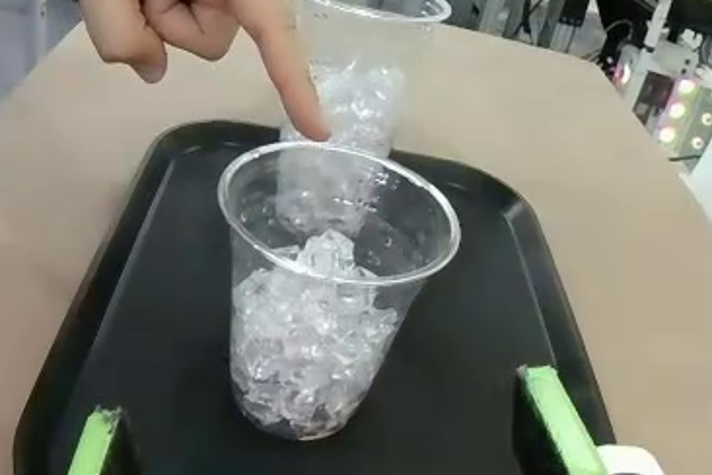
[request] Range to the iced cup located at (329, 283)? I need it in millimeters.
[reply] Close to 228 millimeters.
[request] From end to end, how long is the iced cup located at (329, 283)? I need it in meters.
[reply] It comes to about 0.113 meters.
